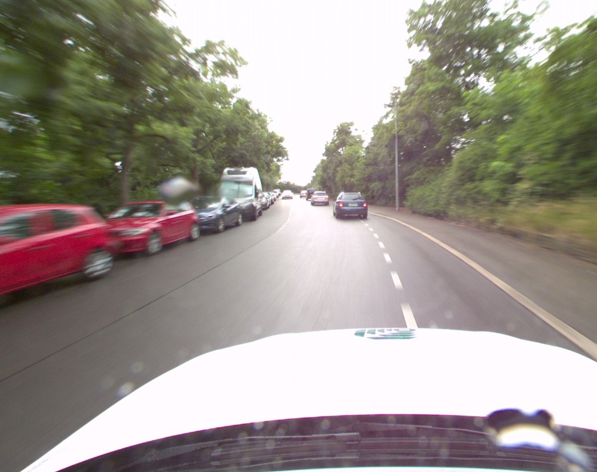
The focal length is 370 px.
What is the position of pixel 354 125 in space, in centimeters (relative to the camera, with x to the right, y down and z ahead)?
(802, -1525, 5092)

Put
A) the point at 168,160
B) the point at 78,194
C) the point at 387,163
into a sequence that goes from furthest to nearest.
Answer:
the point at 387,163
the point at 78,194
the point at 168,160

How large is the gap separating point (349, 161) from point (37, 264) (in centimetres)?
3993

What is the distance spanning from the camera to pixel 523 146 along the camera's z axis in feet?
34.9

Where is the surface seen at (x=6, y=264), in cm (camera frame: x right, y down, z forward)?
(-398, 33, 644)

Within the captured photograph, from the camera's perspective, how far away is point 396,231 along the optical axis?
12.9m

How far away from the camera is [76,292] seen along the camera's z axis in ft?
24.4

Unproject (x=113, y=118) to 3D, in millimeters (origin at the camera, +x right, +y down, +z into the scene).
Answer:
(-5191, -3444, 11994)

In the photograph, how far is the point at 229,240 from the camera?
42.5ft

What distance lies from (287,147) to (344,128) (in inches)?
334

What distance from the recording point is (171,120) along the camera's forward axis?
14.8m

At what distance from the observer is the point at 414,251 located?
876cm

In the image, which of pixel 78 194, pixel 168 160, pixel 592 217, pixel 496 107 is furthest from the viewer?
pixel 78 194

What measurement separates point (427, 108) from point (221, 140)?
41.5 feet

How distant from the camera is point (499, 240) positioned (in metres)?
9.34

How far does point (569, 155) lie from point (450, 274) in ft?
19.9

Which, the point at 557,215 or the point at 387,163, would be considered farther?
the point at 387,163

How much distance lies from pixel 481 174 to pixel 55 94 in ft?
41.3

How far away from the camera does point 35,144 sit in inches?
420

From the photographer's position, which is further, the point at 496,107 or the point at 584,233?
the point at 496,107

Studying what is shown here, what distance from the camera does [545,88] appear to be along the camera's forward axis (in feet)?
25.7

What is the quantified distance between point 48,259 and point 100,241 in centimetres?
119

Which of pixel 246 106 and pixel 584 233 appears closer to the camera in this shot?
pixel 584 233
